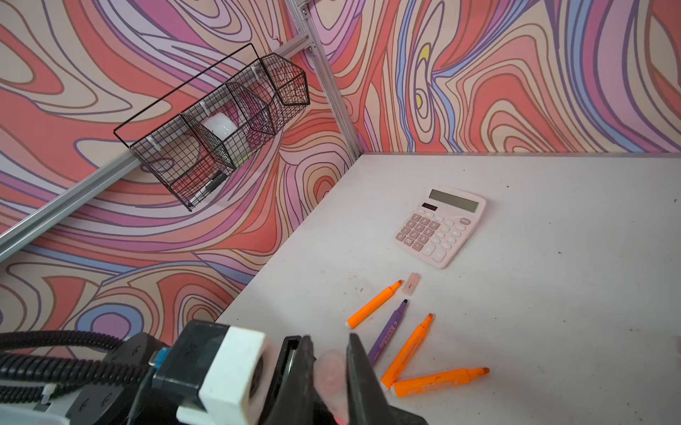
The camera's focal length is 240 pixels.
Given a 7.8 cm finger opening, is the pink calculator narrow enough? (Y/N) N
To head to the purple pen near (x=396, y=319), should the pink calculator move down or up in the image? down
To bring the orange pen near (x=388, y=291) over to the pink calculator, does the robot need to move it down or up in the image? up
